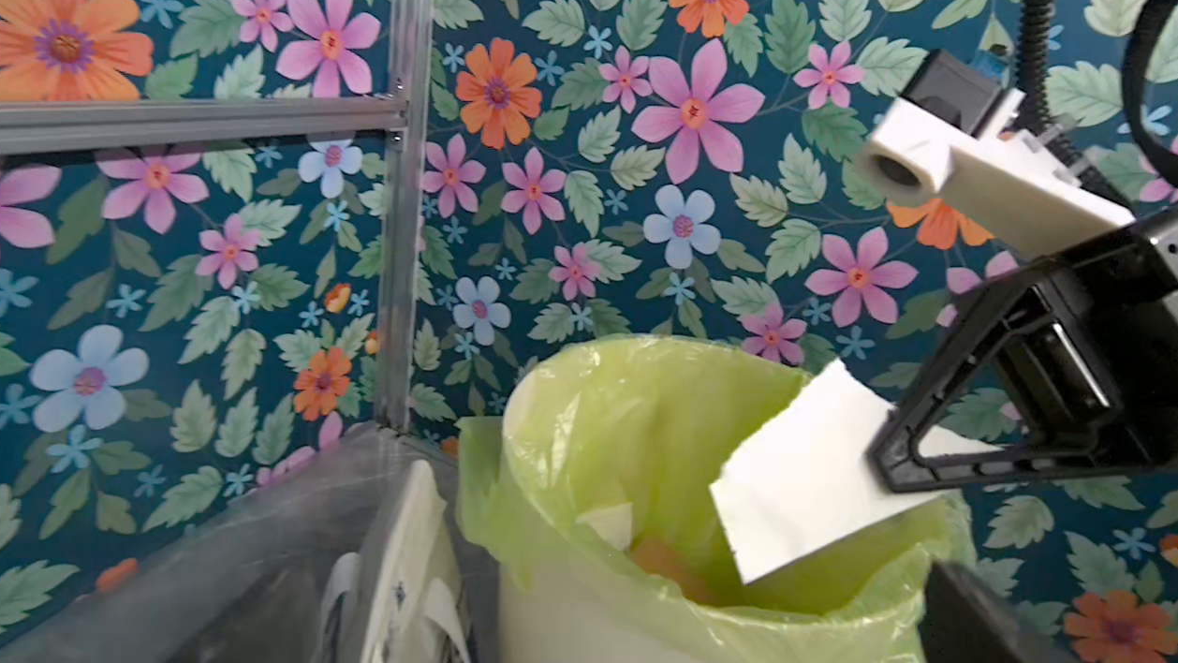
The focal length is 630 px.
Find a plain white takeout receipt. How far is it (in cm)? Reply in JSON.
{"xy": [801, 495], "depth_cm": 22.2}
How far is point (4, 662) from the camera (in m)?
0.496
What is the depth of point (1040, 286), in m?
0.205
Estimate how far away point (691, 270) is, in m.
0.713
